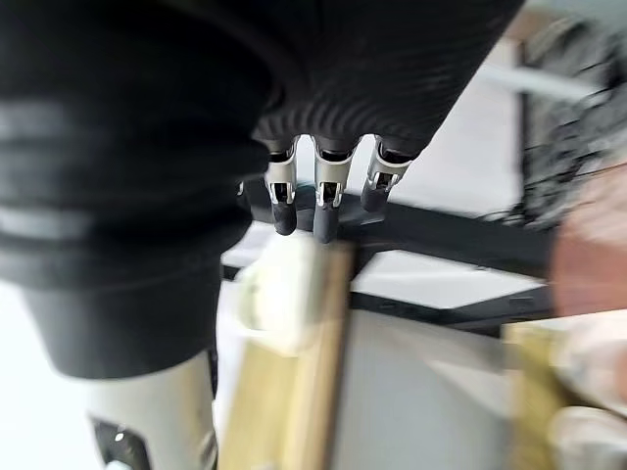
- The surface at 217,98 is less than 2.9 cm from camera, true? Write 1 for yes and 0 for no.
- 0
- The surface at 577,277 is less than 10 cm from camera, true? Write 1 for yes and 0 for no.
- 0
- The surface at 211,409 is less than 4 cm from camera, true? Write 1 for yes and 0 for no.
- 0
